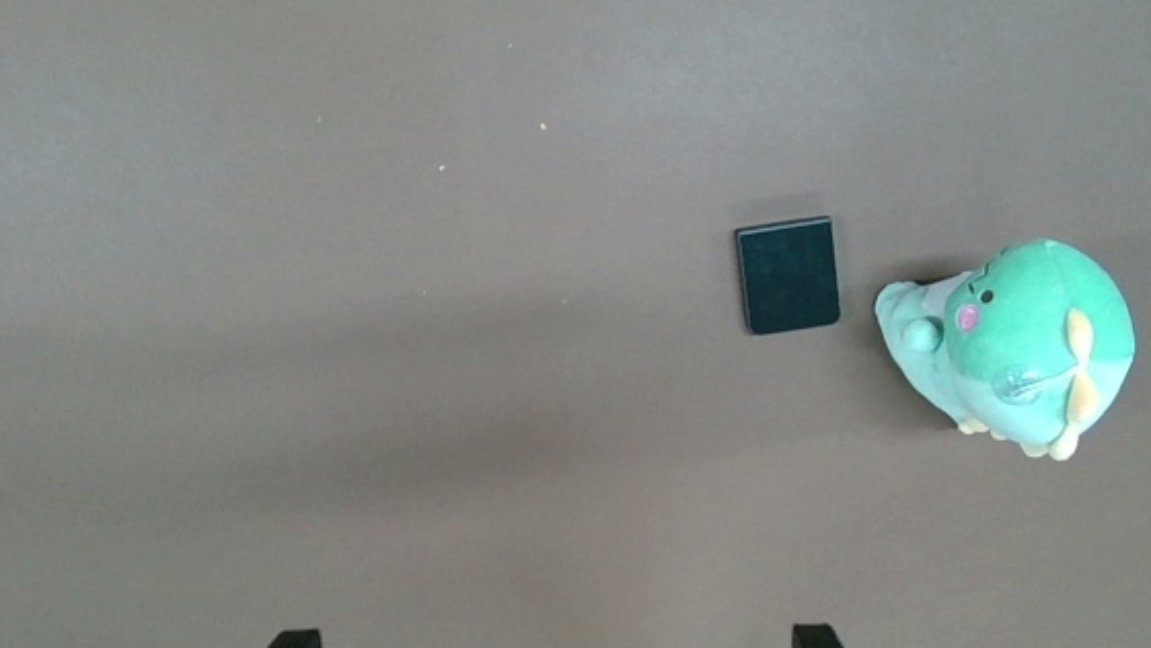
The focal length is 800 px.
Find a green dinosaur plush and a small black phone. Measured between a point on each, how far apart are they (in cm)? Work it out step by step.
Green dinosaur plush: at (1018, 340), depth ≈ 45.8 cm
Small black phone: at (788, 272), depth ≈ 61.0 cm
Offset in the image plane ≈ 11.4 cm
Depth offset = 61.0 - 45.8 = 15.2 cm
Distance = √(offset in the image plane² + depth offset²) = √(11.4² + 15.2²) = 19.0 cm
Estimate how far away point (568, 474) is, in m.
0.654
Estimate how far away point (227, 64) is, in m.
0.590
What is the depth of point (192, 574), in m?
0.679
